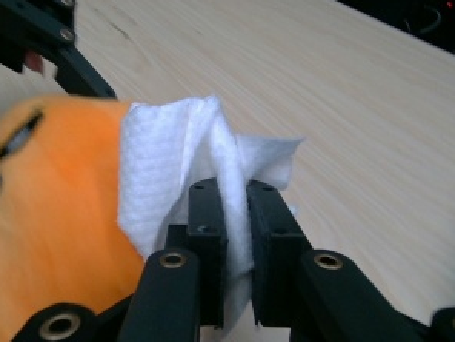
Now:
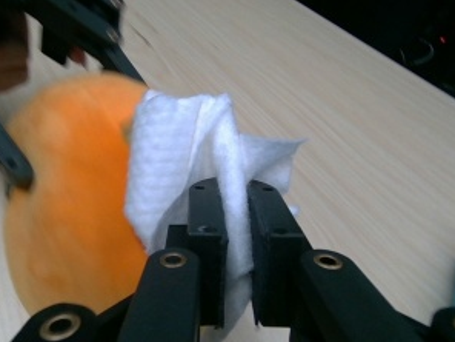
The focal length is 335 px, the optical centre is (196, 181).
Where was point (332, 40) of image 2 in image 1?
[325, 13]
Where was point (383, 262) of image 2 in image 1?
[393, 246]
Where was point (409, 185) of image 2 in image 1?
[419, 158]
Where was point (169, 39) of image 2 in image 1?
[149, 29]
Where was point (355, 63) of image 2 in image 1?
[352, 34]
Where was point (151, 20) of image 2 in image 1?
[130, 12]
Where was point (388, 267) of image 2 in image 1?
[399, 251]
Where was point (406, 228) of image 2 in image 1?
[418, 206]
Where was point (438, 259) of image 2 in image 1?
out of view
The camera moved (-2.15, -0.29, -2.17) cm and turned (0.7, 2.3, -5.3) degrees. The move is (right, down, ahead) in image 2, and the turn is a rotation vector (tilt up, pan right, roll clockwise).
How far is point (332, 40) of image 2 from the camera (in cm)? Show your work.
Match in image 1: (325, 13)
Lens distortion: small
Without the rotation = (325, 13) rotated by (-0.7, -2.3, 5.3) degrees = (323, 32)
Shift in x = 323 − 332 = -9 px, too small to triangulate
Depth by eye ≈ 50.6 cm
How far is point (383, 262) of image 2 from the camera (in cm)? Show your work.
Match in image 1: (393, 246)
Lens distortion: small
Without the rotation = (393, 246) rotated by (-0.7, -2.3, 5.3) degrees = (369, 266)
Shift in x = 369 − 383 = -14 px
Pixels from centre = 369 − 196 = 173 px
Depth = (focal length × move right − pixels from centre × move ahead) ÷ shift = (335 × (-2.15) − 173 × (-2.17)) ÷ (-14) = (-720.25 − (-375.41)) ÷ (-14) = -344.84 ÷ (-14) = 24.6 cm
